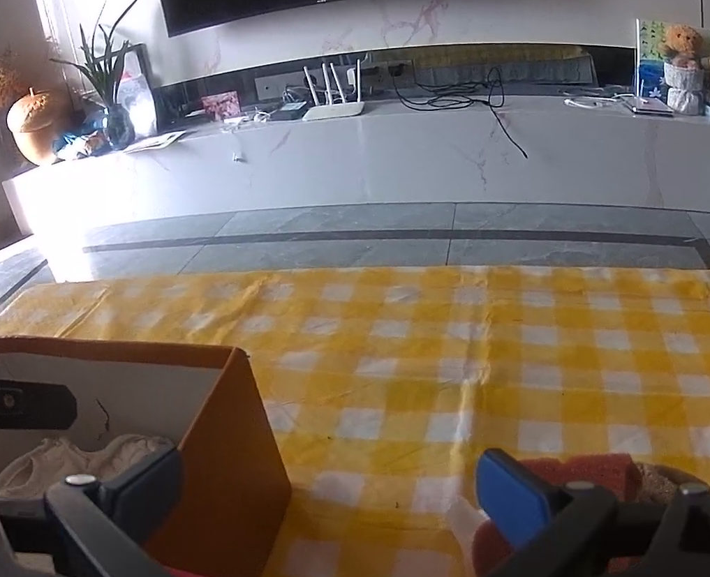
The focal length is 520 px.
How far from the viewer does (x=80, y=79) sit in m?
1.89

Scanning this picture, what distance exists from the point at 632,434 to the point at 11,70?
100.13 inches

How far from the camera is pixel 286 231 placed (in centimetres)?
164.1

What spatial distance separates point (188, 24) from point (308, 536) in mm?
1854

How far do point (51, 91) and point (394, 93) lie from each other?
1.48 meters

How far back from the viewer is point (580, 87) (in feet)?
5.31

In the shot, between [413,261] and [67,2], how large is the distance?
1.82 meters

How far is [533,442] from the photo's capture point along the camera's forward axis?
314 mm

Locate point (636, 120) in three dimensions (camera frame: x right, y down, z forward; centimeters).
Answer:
(85.1, -52.2, 136.5)

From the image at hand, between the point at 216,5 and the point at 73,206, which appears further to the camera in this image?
the point at 73,206

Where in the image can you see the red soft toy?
(582, 474)

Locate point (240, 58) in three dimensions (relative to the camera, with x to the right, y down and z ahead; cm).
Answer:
(-41.9, -87.1, 180.6)

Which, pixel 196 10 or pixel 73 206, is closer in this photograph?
pixel 196 10

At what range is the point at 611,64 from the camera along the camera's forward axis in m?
1.55

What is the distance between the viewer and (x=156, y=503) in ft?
0.35

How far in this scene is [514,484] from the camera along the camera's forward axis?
0.349 feet

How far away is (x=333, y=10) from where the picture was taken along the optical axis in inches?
64.36
